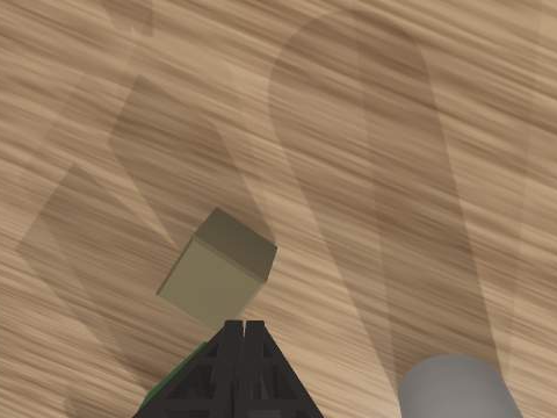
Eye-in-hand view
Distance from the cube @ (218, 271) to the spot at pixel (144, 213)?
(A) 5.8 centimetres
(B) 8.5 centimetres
A
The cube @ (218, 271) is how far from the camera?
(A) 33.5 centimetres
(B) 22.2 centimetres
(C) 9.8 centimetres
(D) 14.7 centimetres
D
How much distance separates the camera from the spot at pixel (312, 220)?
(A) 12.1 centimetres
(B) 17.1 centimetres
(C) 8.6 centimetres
B
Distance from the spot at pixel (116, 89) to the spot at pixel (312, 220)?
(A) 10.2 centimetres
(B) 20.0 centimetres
A
